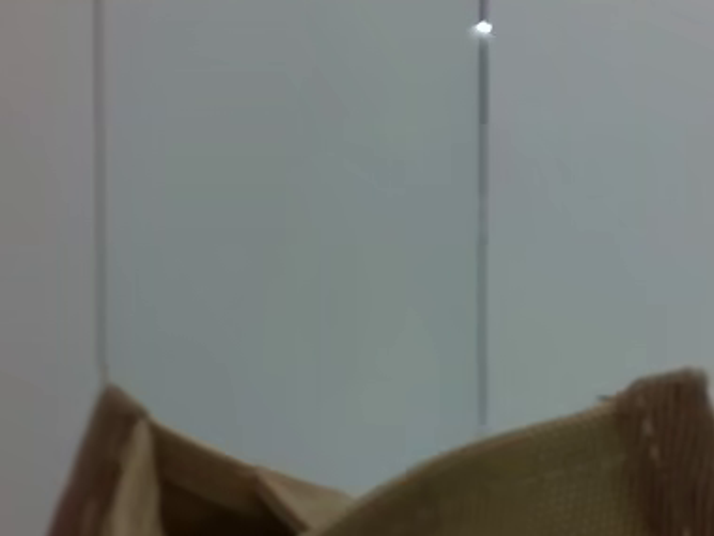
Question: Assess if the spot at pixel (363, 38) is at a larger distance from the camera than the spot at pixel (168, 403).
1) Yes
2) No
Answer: 1

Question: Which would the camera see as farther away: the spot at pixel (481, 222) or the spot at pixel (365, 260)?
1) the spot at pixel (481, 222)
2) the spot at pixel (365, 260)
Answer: 1

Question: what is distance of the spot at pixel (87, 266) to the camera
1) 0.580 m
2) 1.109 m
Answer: 1

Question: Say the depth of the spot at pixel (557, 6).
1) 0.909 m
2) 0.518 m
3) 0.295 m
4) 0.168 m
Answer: 1

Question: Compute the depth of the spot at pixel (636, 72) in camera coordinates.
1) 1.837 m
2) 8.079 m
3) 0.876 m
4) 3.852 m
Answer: 3

